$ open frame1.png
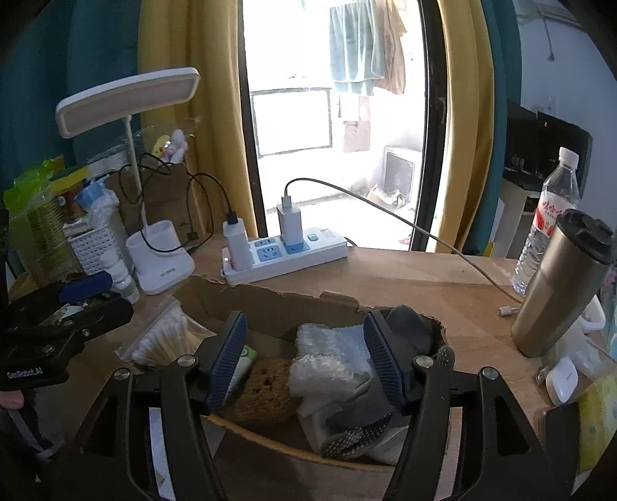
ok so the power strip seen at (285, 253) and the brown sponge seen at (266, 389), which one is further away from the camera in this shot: The power strip
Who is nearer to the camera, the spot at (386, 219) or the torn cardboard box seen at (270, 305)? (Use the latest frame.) The torn cardboard box seen at (270, 305)
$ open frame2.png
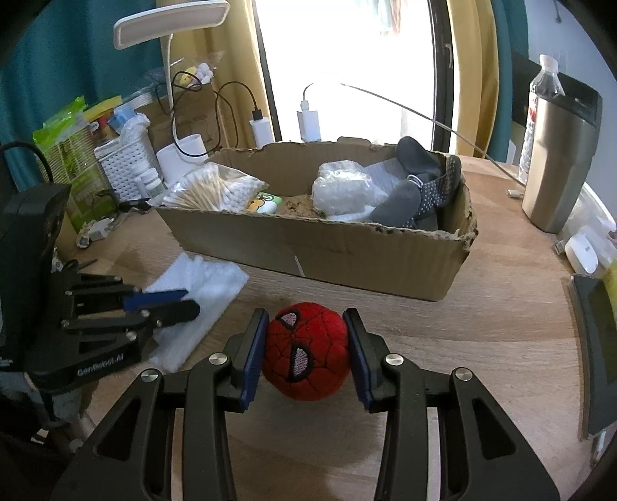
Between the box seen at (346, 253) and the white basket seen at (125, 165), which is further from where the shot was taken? The white basket
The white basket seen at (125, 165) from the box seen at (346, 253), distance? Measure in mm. 425 millimetres
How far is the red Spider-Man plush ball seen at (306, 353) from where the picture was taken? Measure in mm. 94 millimetres
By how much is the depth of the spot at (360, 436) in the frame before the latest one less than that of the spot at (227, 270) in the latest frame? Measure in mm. 77 millimetres
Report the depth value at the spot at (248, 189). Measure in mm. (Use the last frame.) 210 millimetres
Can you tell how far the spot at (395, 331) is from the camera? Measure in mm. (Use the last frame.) 146 millimetres
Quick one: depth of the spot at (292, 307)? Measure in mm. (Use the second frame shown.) 117 millimetres
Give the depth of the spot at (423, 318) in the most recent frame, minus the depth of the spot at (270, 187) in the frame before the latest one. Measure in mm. -1873 millimetres
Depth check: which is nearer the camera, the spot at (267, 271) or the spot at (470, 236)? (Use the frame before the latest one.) The spot at (267, 271)
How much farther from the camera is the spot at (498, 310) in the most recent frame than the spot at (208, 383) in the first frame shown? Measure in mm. 68 millimetres
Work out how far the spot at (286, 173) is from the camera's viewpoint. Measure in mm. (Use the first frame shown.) 2013 millimetres
